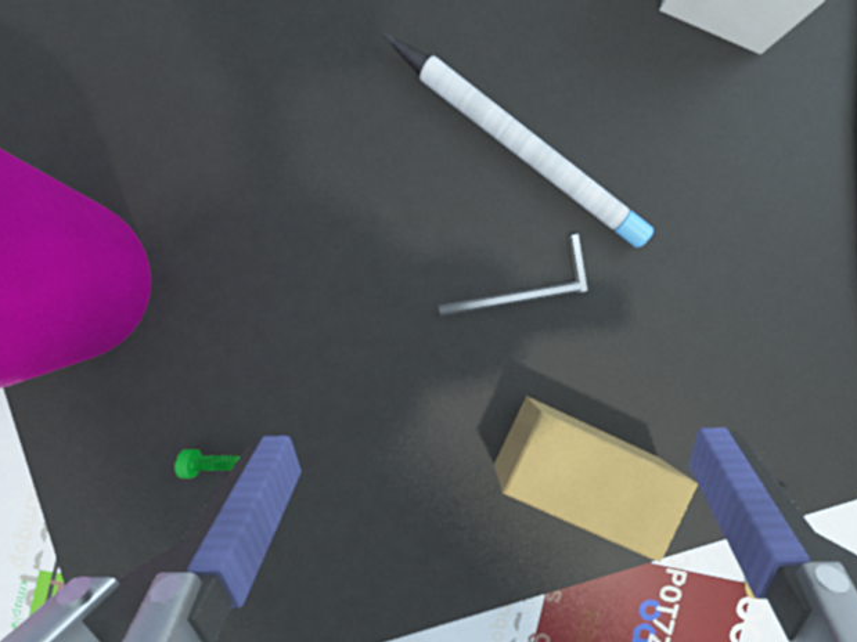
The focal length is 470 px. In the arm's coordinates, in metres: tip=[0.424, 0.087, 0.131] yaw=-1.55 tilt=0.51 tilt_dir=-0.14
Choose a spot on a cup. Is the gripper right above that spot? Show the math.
Cup: at (0, 269)
Spot straight below the gripper: (476, 400)
Gap right in the image ≈ -0.104 m
Gap up in the image ≈ 0.043 m
Image right, in the arm's axes = (cos(yaw), sin(yaw)) = (cos(-1.55), sin(-1.55)) = (0.021, -1.000)
Image up, in the arm's axes = (-sin(yaw), cos(yaw)) = (1.000, 0.021)
Move = gap right × image right + gap up × image up = -0.104 × (0.021, -1.000) + 0.043 × (1.000, 0.021) = (0.041, 0.105) m
New position = tip + move = (0.424, 0.087) + (0.041, 0.105) = (0.465, 0.192) m
Distance to move = √(0.041² + 0.105²) = 0.113 m
Lined up (within 0.02 m)? 0.113 ≥ 0.02, so no
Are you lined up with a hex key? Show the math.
Hex key: at (528, 294)
Spot straight below the gripper: (476, 400)
Gap right in the image ≈ 0.019 m
Gap up in the image ≈ 0.040 m
Image right, in the arm's axes = (cos(yaw), sin(yaw)) = (cos(-1.55), sin(-1.55)) = (0.021, -1.000)
Image up, in the arm's axes = (-sin(yaw), cos(yaw)) = (1.000, 0.021)
Move = gap right × image right + gap up × image up = 0.019 × (0.021, -1.000) + 0.040 × (1.000, 0.021) = (0.040, -0.018) m
New position = tip + move = (0.424, 0.087) + (0.040, -0.018) = (0.464, 0.069) m
Distance to move = √(0.040² + (-0.018)²) = 0.044 m
Lined up (within 0.02 m)? 0.044 ≥ 0.02, so no
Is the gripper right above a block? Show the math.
Block: at (593, 480)
Spot straight below the gripper: (476, 400)
Gap right in the image ≈ 0.035 m
Gap up in the image ≈ -0.022 m
Image right, in the arm's axes = (cos(yaw), sin(yaw)) = (cos(-1.55), sin(-1.55)) = (0.021, -1.000)
Image up, in the arm's axes = (-sin(yaw), cos(yaw)) = (1.000, 0.021)
Move = gap right × image right + gap up × image up = 0.035 × (0.021, -1.000) + (-0.022) × (1.000, 0.021) = (-0.021, -0.035) m
New position = tip + move = (0.424, 0.087) + (-0.021, -0.035) = (0.403, 0.052) m
Distance to move = √((-0.021)² + (-0.035)²) = 0.041 m
Lined up (within 0.02 m)? 0.041 ≥ 0.02, so no
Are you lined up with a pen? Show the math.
Pen: at (524, 143)
Spot straight below the gripper: (476, 400)
Gap right in the image ≈ 0.018 m
Gap up in the image ≈ 0.092 m
Image right, in the arm's axes = (cos(yaw), sin(yaw)) = (cos(-1.55), sin(-1.55)) = (0.021, -1.000)
Image up, in the arm's axes = (-sin(yaw), cos(yaw)) = (1.000, 0.021)
Move = gap right × image right + gap up × image up = 0.018 × (0.021, -1.000) + 0.092 × (1.000, 0.021) = (0.092, -0.016) m
New position = tip + move = (0.424, 0.087) + (0.092, -0.016) = (0.516, 0.071) m
Distance to move = √(0.092² + (-0.016)²) = 0.093 m
Lined up (within 0.02 m)? 0.093 ≥ 0.02, so no
